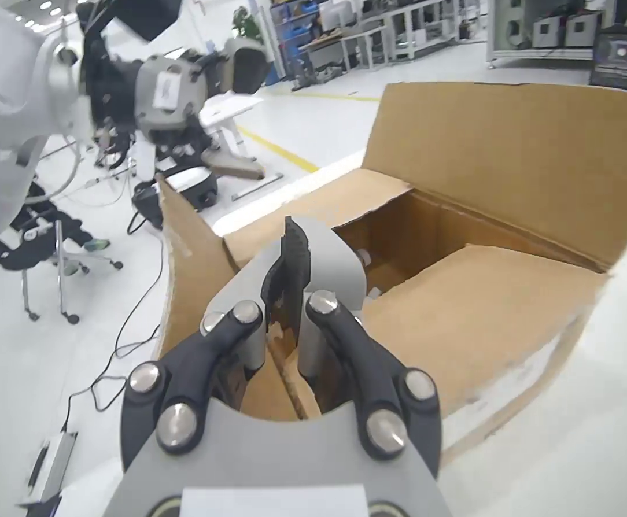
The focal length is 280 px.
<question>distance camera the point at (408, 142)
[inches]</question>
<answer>The point at (408, 142) sits about 14.0 in away.</answer>
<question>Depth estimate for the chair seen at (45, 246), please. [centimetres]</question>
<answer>Estimated at 144.9 cm.</answer>
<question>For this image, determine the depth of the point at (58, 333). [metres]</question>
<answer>Roughly 1.463 m from the viewpoint.</answer>
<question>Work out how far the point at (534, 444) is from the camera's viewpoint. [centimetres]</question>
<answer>Estimated at 26.3 cm.</answer>
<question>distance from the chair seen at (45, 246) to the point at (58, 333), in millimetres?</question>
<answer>My estimate is 516 mm.</answer>
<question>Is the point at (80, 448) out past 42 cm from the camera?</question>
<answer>Yes.</answer>
